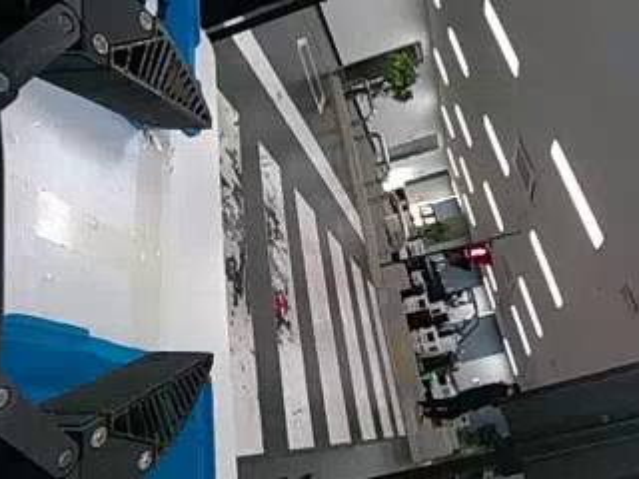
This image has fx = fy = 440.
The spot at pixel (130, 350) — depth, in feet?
1.3 feet.

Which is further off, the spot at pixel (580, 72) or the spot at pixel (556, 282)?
The spot at pixel (556, 282).

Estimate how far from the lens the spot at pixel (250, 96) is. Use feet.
11.9 feet.

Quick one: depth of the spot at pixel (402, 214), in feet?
27.7 feet.

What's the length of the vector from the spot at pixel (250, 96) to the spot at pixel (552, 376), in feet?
24.6 feet.

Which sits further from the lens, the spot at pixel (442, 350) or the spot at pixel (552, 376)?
The spot at pixel (442, 350).

